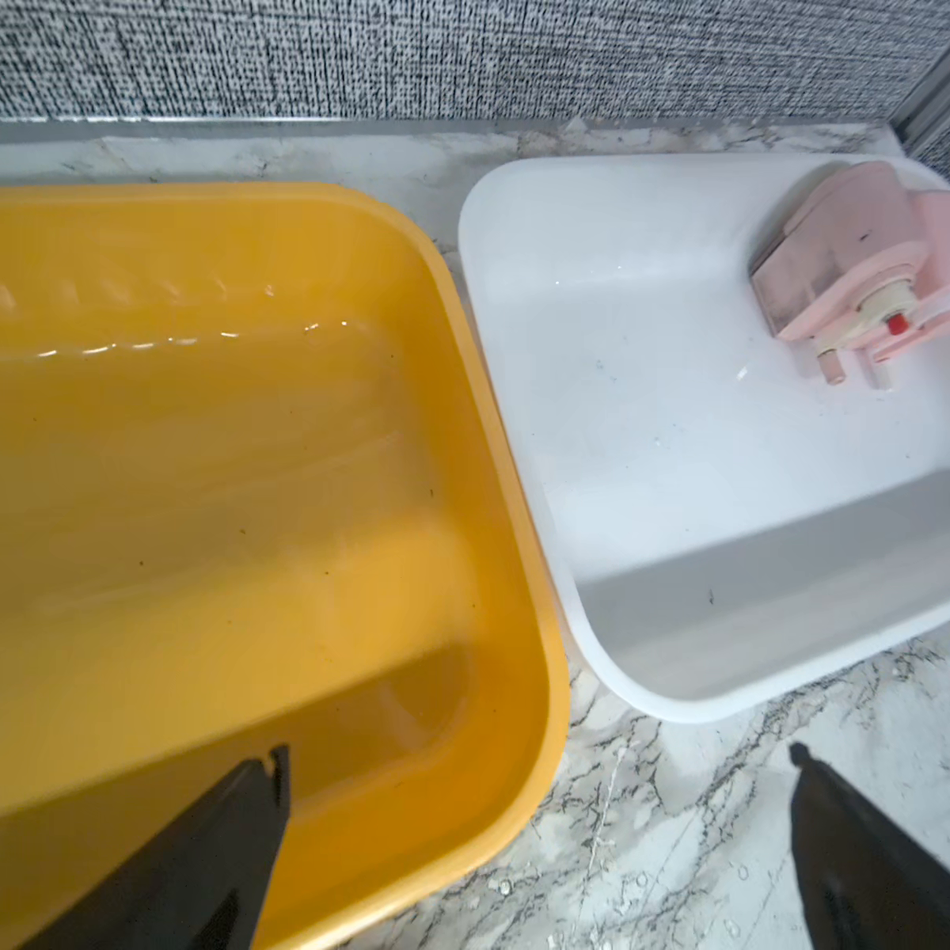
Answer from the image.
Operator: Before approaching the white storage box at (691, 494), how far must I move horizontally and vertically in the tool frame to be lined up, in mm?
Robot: 96 millimeters right, 54 millimeters down
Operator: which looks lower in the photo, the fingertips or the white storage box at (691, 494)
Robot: the fingertips
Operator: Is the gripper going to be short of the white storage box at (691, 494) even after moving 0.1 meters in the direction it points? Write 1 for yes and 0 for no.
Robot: 1
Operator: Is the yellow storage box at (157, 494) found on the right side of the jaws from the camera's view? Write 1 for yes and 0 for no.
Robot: 0
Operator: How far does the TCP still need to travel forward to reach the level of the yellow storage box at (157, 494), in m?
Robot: ~0.139 meters
